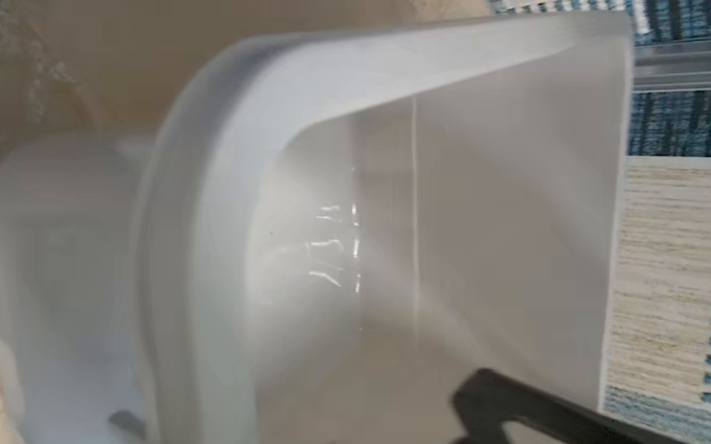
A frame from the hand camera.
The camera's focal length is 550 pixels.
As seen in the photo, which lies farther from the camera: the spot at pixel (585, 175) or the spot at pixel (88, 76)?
the spot at pixel (585, 175)
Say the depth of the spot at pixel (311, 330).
13.1 in
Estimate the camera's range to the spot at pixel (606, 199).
12.0 in
